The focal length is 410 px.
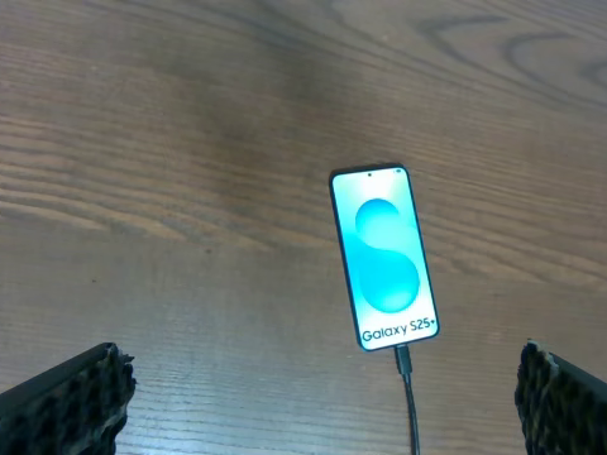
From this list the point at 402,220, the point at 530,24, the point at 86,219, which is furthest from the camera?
the point at 530,24

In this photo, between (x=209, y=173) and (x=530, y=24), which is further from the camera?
(x=530, y=24)

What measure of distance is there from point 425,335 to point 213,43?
32.3 cm

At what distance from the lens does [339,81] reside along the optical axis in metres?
0.390

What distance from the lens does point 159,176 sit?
34.9 cm

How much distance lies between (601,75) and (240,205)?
433 millimetres

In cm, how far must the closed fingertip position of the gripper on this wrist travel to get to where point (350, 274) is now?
26.1

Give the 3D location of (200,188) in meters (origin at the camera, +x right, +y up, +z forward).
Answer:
(-0.086, 0.033, 0.352)

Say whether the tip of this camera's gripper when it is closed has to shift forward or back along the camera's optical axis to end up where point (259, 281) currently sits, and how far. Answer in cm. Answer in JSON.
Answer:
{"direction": "forward", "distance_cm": 25.3}

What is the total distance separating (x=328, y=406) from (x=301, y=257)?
0.415ft

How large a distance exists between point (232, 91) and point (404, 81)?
0.167 meters

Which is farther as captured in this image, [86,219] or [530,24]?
[530,24]

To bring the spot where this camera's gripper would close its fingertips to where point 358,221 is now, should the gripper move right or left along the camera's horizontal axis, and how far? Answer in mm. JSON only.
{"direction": "right", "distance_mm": 44}

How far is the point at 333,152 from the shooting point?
0.377 metres

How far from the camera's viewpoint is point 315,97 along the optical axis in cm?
38.3

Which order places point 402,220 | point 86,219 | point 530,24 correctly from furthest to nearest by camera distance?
1. point 530,24
2. point 402,220
3. point 86,219

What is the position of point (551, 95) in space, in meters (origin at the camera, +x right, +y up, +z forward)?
(0.271, 0.144, 0.430)

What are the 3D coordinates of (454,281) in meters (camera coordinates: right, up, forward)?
(0.142, -0.050, 0.377)

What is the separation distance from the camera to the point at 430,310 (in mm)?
358

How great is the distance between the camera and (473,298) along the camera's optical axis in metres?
0.377

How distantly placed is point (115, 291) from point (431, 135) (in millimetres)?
314

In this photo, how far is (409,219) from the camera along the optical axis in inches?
14.50

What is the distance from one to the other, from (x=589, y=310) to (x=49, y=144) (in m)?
0.517

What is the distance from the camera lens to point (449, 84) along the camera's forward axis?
410mm

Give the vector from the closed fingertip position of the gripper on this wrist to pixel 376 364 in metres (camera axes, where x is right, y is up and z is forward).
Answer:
(0.058, -0.085, 0.257)

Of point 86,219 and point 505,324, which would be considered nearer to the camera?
point 86,219

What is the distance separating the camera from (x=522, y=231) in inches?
15.63
